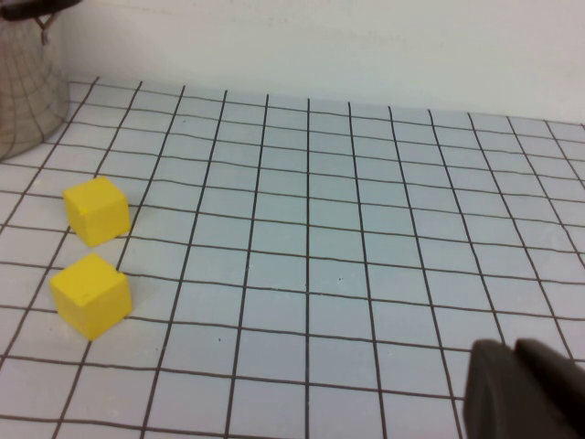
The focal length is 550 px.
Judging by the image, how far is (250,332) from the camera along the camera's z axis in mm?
398

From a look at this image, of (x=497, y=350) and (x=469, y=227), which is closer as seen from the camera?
(x=497, y=350)

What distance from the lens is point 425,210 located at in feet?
1.760

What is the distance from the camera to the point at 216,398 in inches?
14.02

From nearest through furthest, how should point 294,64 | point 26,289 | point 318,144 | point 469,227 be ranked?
point 26,289
point 469,227
point 318,144
point 294,64

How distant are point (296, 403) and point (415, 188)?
28.2 cm

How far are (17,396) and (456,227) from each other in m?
0.385

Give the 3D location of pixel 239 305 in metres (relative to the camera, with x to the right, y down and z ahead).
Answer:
(-0.039, 0.056, 0.415)

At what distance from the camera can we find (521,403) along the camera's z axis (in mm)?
88

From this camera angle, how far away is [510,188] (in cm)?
58.6

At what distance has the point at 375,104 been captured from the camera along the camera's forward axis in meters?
0.692

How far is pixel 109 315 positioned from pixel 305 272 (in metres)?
0.156

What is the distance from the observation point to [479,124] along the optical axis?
2.236 ft

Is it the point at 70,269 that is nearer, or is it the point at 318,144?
the point at 70,269

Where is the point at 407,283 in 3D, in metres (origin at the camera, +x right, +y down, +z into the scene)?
(0.096, 0.043, 0.458)

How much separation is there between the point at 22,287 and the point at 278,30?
400 mm

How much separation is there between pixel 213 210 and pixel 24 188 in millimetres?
166

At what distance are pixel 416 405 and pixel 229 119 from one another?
0.373 meters

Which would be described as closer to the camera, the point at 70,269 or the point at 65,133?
the point at 70,269

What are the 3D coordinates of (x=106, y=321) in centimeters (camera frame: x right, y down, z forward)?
(-12.5, 6.1, 37.8)

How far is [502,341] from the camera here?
42.3cm

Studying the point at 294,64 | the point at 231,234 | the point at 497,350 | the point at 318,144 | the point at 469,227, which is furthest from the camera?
the point at 294,64

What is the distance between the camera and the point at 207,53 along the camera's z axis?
657mm
